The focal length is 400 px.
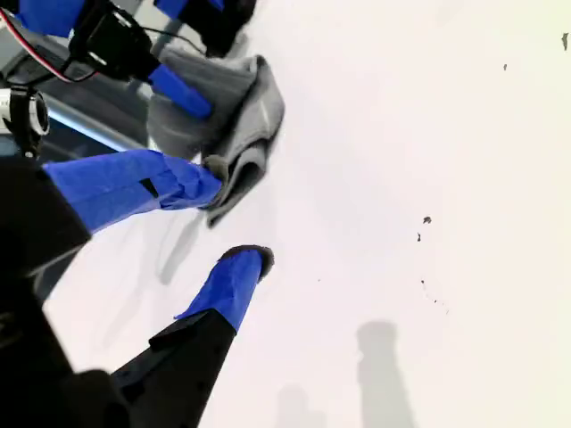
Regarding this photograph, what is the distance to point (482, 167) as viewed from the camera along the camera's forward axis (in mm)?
167

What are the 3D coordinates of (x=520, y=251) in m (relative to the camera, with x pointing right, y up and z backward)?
(0.082, -0.014, -0.143)

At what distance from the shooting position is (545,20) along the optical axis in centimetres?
16.6

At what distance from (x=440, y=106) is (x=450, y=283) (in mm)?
89

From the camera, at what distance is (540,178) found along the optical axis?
0.147 meters

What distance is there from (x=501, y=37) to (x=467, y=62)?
0.017 meters

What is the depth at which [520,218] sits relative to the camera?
0.482ft

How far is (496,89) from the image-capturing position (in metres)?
0.174

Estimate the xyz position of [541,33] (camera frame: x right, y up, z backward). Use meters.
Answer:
(0.104, 0.074, -0.165)

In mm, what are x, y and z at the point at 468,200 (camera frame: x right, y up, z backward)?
(74, 5, -166)

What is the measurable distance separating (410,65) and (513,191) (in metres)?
0.104

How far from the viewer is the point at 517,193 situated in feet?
0.496

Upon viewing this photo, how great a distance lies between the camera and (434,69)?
208 mm

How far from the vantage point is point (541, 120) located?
15.4 cm

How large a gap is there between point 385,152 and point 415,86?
0.038 meters

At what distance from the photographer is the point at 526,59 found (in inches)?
6.56
